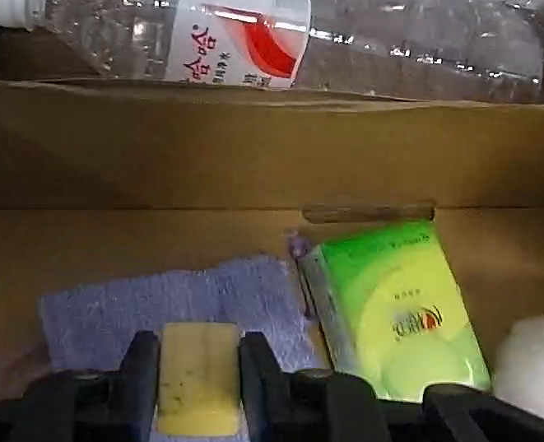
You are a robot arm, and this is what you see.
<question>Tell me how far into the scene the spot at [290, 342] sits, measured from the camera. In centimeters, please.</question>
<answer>Roughly 20.0 cm.</answer>
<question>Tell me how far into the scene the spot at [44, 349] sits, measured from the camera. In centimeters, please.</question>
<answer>Roughly 18.7 cm.</answer>
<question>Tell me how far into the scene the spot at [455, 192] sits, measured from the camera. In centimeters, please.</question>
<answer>Roughly 24.0 cm.</answer>
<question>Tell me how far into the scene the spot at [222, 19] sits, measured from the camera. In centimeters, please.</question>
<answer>Roughly 19.8 cm.</answer>
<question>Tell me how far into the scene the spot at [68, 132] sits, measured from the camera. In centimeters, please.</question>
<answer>Roughly 17.1 cm.</answer>
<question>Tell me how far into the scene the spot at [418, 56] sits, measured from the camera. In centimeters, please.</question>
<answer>Roughly 21.8 cm.</answer>
